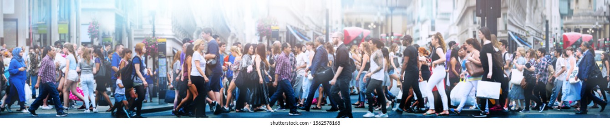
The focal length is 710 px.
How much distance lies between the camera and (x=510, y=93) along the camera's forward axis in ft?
30.5

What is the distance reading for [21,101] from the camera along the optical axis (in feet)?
30.3

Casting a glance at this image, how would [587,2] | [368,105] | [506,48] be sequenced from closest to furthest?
[368,105] < [506,48] < [587,2]

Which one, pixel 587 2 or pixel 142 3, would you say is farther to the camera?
pixel 142 3

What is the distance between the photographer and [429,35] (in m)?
17.4

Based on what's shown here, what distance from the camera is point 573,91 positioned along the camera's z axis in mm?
9688

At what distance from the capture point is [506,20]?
1659 cm

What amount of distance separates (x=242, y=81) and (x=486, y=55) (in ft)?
10.3

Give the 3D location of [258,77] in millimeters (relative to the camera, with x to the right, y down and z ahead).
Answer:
(-613, 182, 9328)

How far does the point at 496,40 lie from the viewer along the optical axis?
8.30 meters

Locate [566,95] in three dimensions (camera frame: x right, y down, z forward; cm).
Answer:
(359, 44, 977)

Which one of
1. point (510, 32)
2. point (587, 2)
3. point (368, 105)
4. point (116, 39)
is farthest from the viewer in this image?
point (116, 39)

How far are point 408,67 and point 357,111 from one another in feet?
5.09

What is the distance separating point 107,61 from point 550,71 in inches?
252

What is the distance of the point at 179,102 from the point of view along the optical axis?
8781 mm

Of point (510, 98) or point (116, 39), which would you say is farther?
point (116, 39)

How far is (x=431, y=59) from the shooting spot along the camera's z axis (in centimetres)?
877

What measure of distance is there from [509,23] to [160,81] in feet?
30.3

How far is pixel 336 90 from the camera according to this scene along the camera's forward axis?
775 centimetres

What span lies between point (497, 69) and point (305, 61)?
3419 mm

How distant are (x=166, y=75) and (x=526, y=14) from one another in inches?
393

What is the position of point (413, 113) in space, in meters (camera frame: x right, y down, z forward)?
(1.36, 0.63, 8.90)

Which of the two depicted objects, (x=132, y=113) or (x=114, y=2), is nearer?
(x=132, y=113)
